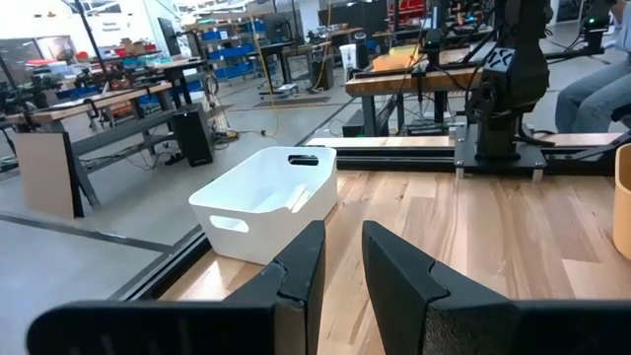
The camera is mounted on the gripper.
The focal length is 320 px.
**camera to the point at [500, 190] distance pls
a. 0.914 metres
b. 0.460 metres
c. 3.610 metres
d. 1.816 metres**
b

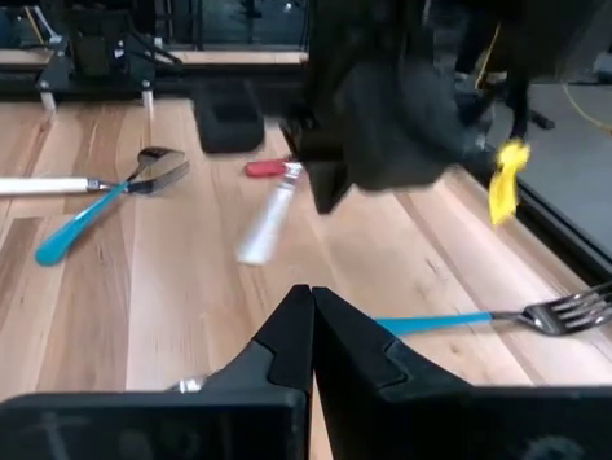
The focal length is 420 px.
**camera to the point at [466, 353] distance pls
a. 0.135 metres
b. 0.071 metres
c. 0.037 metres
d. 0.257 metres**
d

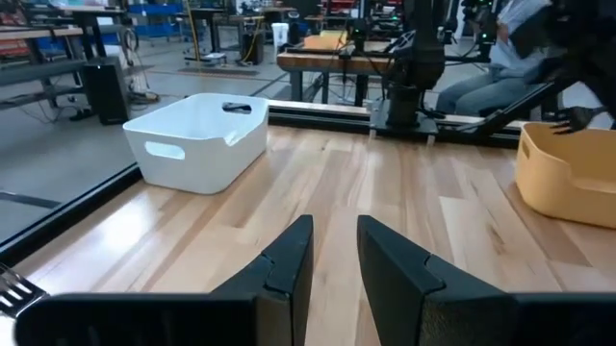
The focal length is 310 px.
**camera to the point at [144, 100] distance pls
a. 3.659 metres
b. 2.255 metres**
a

